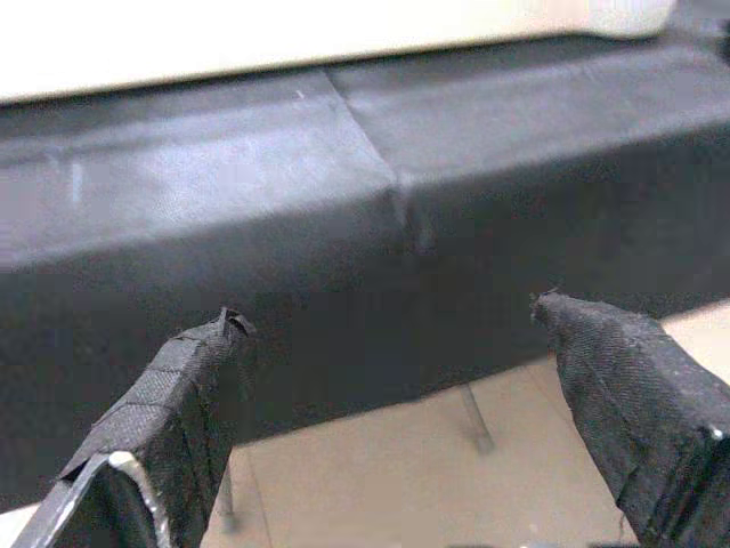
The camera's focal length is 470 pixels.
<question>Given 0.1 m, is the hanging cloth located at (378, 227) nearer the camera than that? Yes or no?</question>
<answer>No.</answer>
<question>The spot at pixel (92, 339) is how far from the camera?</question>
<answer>0.154 m.</answer>
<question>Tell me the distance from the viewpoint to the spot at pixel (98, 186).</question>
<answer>0.167 m.</answer>
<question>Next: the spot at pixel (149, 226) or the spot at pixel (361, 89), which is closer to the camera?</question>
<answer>The spot at pixel (149, 226).</answer>
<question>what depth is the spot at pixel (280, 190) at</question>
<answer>0.165 m.</answer>
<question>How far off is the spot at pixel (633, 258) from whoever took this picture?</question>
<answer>0.211 m.</answer>
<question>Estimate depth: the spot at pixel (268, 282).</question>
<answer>0.162 m.</answer>
